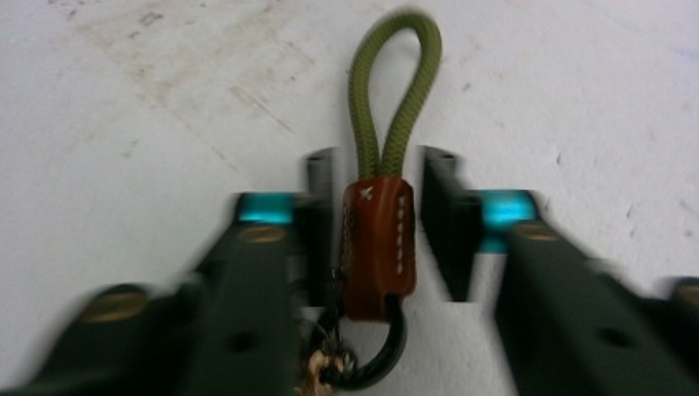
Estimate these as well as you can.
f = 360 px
Next, the distance between the point at x=234, y=78 and the point at x=32, y=205. Answer in millimetres. Answer in JSON. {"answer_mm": 77}
dist the point at x=393, y=139 to the point at x=600, y=357? Answer in millimetres. Answer in JSON. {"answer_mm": 74}
Please compute the straight-line distance between the point at x=168, y=121 and the point at x=226, y=172. Answer in millimetres. Answer in JSON. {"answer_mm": 30}
In terms of distance to the camera, which is greater: the point at x=600, y=357 or the point at x=168, y=121? Answer in JSON. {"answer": "point at x=168, y=121"}
What depth would a depth sensor at the camera report for the point at x=234, y=78? Answer in millimetres. Answer in JSON. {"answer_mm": 133}
